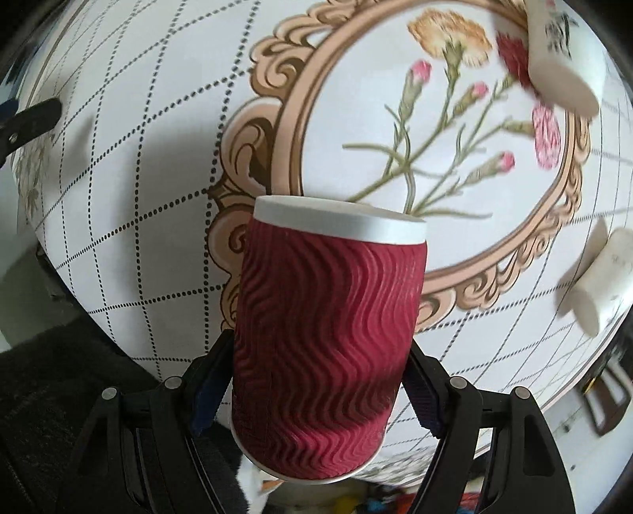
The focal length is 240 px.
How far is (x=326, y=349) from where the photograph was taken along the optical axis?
2.70 inches

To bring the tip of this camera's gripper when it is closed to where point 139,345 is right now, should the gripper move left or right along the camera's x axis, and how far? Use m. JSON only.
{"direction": "left", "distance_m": 0.163}

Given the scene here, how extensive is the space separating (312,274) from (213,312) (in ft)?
0.358

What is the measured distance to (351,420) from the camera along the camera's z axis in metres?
0.075

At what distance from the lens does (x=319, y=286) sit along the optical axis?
6.6 cm

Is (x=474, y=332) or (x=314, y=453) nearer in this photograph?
(x=314, y=453)

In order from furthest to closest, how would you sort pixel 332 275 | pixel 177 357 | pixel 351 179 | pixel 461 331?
pixel 177 357, pixel 461 331, pixel 351 179, pixel 332 275

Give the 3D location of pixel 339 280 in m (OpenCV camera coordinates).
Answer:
(0.007, 0.003, 0.065)

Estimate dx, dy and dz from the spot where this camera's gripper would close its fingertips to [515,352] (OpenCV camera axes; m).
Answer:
(0.176, 0.038, 0.021)

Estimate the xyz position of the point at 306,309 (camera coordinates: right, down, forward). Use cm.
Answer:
(-0.2, 1.2, 6.7)

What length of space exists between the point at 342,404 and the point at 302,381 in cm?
1.7

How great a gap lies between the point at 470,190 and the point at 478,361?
0.136 meters

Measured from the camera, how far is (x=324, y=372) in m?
0.069

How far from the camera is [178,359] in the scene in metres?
0.174

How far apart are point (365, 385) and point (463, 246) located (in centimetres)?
9.3

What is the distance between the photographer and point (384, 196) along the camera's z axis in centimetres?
11.0

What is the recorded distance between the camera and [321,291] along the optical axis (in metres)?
0.066

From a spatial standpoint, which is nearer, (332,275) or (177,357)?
(332,275)

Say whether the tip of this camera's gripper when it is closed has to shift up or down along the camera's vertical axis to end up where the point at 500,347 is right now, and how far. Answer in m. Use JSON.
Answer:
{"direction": "down", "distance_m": 0.028}

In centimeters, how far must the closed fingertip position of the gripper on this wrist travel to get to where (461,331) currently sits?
10.1

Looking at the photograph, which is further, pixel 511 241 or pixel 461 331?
pixel 461 331

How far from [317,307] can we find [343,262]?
0.014m

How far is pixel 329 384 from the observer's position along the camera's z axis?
0.230 feet

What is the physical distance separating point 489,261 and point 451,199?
48mm

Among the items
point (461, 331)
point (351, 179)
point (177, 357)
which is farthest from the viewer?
point (177, 357)

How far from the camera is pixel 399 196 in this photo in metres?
0.110

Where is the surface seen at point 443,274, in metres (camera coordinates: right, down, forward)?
(0.073, 0.003, 0.124)
